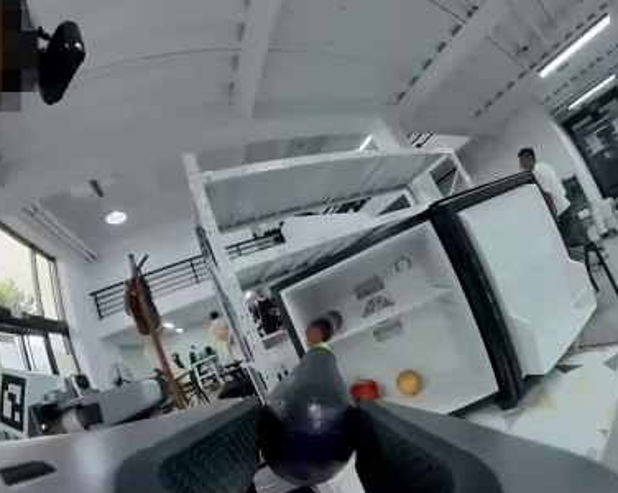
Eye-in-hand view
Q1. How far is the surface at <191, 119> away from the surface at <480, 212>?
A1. 80.2 in.

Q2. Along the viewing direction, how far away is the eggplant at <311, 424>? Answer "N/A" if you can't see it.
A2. 3.4 in.

